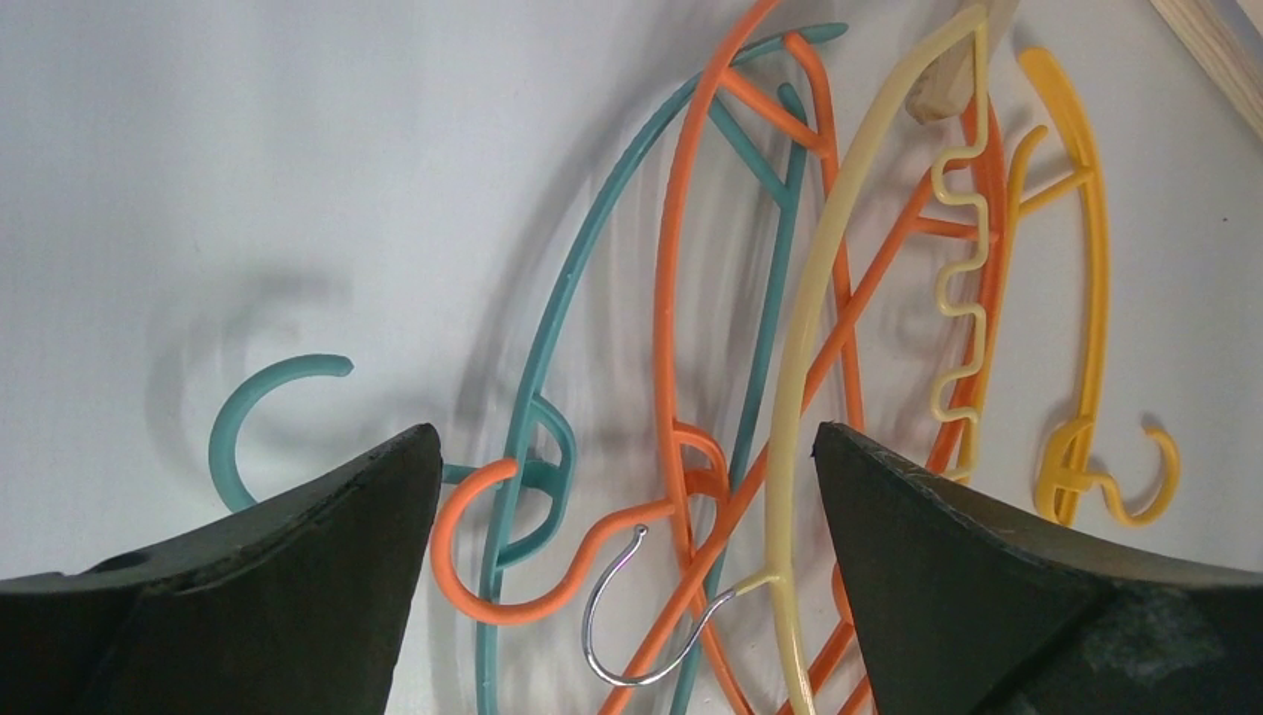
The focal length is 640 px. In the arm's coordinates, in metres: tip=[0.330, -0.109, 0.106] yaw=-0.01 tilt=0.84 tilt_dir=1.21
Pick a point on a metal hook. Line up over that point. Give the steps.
Metal hook: at (602, 671)
Spot straight below the gripper: (547, 389)
Offset right in the picture ~ 0.019 m
Offset up in the picture ~ -0.111 m
Picture right, in the arm's axes = (cos(yaw), sin(yaw)) = (cos(-0.01), sin(-0.01)) = (1.000, -0.010)
Picture up, in the arm's axes = (-sin(yaw), cos(yaw)) = (0.010, 1.000)
Move = offset right * picture right + offset up * picture up = 0.019 * (1.000, -0.010) + (-0.111) * (0.010, 1.000) = (0.018, -0.111) m
Goal = tip + move = (0.330, -0.109) + (0.018, -0.111) = (0.348, -0.220) m
Length of the move = sqrt(0.018**2 + (-0.111)**2) = 0.112 m
Lined up to begin with (within 0.02 m)? 0.112 >= 0.02, so no
